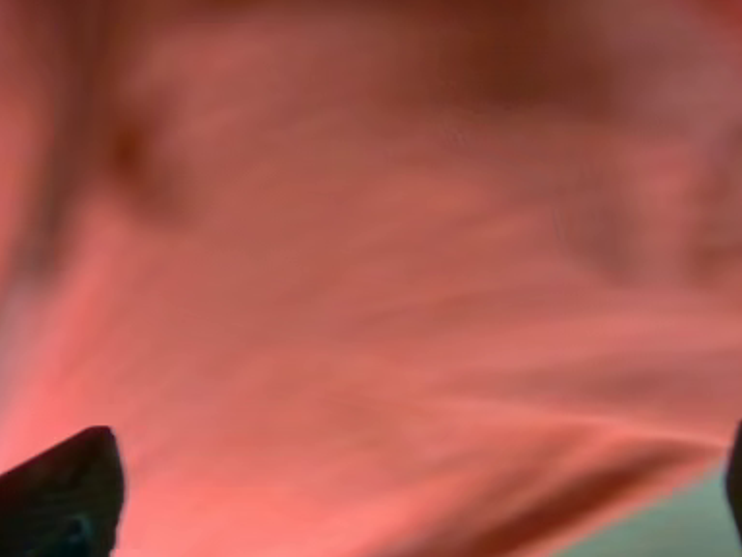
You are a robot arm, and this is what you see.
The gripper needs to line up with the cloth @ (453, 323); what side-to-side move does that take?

right: 7 millimeters

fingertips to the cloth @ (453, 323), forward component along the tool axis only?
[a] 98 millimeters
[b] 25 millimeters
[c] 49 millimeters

[c] 49 millimeters

